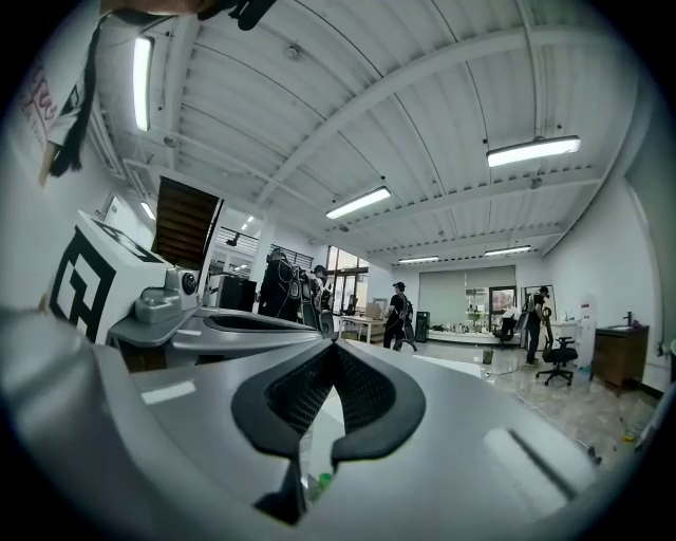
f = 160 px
1. Point (257, 181) — depth, in meters?
Approximately 2.40 meters.
2. Can you tell how much farther the camera is from point (330, 206) than from point (296, 191), in meters?
Approximately 0.53 meters.
3. Compared to point (335, 120), how much farther from the lens is point (238, 146), in meters?
Approximately 0.43 meters.
4. Looking at this photo, what's the depth of point (289, 196), in meters?
Approximately 2.79 meters.
5. Distance of point (321, 199) from the lens, in meters?
Approximately 2.80 meters.
